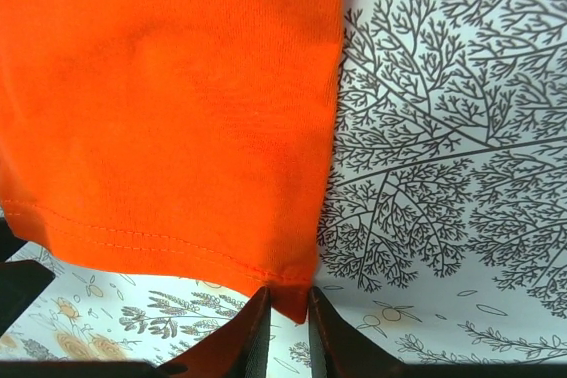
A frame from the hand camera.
After going 50 mm forward, am I still short of the orange cloth @ (153, 135)? Return a boolean.
false

In this wrist-cam shot, is the orange cloth @ (153, 135) on the left or the right side of the fingers?
left

